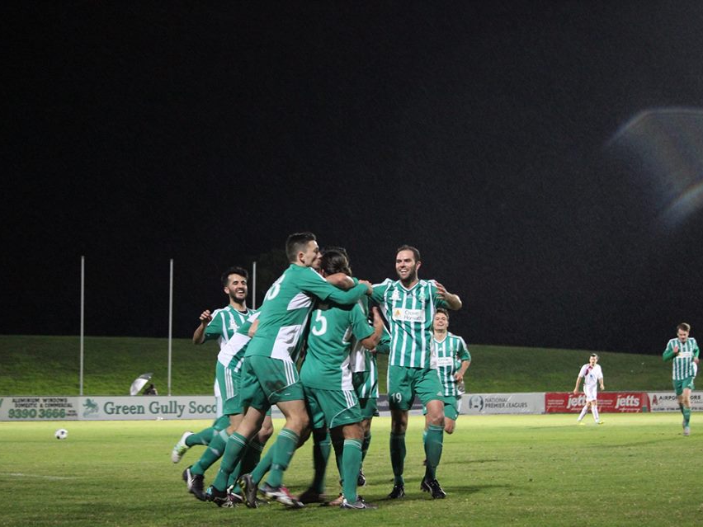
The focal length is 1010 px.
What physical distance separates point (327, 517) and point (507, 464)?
671cm

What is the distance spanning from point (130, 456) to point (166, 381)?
39704 mm

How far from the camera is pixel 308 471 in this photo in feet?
46.9

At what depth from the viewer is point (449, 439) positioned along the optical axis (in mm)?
23373

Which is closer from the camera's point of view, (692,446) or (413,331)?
(413,331)

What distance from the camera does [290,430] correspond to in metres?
9.51

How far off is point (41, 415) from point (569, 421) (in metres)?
20.1

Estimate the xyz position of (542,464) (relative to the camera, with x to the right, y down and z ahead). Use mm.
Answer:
(2783, 2933, 14771)

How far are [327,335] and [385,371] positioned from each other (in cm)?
5112

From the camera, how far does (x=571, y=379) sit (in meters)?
64.9

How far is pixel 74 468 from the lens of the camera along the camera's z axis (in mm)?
15136

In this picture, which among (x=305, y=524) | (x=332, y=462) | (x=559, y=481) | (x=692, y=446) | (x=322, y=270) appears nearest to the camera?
(x=305, y=524)

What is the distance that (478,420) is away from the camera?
124ft

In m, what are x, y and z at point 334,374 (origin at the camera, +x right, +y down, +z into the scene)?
(-0.16, 1.05, 9.64)

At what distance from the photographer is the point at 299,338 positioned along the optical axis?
963 cm

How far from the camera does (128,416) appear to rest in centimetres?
4013

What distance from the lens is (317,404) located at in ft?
32.6

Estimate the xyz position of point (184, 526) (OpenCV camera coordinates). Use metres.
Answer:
(-1.36, 2.14, 8.26)

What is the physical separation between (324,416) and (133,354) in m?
56.1

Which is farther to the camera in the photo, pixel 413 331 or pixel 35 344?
pixel 35 344

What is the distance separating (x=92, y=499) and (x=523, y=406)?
125ft

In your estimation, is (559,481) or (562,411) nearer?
(559,481)

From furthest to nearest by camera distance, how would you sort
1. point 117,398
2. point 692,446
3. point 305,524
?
point 117,398 → point 692,446 → point 305,524
